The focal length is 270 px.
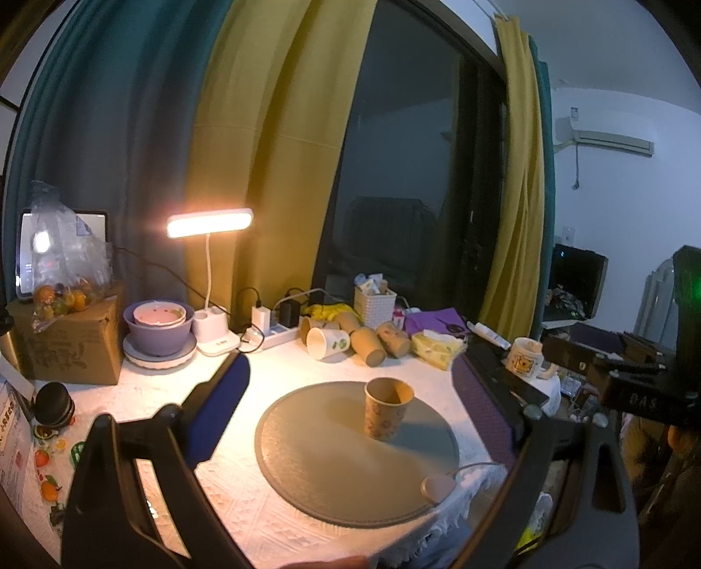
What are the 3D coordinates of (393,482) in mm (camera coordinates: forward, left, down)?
(286, -61, 267)

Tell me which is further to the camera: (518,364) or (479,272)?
(479,272)

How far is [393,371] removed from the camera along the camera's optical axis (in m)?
0.592

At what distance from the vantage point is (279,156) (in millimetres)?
572

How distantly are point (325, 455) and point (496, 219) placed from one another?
52.58 inches

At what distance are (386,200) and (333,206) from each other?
11.00 inches

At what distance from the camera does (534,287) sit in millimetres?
1127

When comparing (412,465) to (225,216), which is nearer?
(412,465)

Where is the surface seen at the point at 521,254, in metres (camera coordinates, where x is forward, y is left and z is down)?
(1.142, -0.868, -0.154)

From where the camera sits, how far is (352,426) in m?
0.400

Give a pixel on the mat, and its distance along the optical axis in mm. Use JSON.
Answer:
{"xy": [323, 472], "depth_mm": 295}

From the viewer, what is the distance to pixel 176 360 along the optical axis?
17.18 inches

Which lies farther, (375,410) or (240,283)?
(240,283)

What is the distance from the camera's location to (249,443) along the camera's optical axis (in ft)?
1.063

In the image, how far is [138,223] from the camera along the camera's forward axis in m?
0.454

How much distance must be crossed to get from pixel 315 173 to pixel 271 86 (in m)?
0.268

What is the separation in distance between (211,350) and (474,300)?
1.249 m

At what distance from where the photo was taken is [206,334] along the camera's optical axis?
0.547 metres
